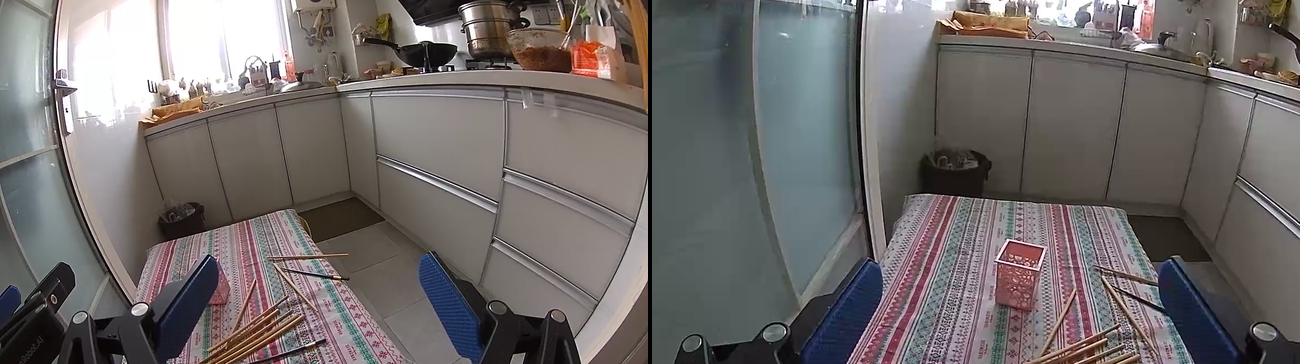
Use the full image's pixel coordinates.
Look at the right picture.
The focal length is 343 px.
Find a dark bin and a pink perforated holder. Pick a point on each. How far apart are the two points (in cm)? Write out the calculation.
Dark bin: at (955, 173), depth ≈ 126.0 cm
Pink perforated holder: at (1019, 273), depth ≈ 55.2 cm
Difference in the image plane ≈ 29.1 cm
Depth difference = 126.0 - 55.2 = 70.8 cm
Total distance = √(difference in the image plane² + depth difference²) = √(29.1² + 70.8²) = 76.5 cm
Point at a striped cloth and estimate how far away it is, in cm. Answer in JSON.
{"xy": [935, 359], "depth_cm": 44.9}
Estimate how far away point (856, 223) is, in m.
0.553
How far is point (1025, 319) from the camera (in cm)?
56.0
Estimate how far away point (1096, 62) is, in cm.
136.2
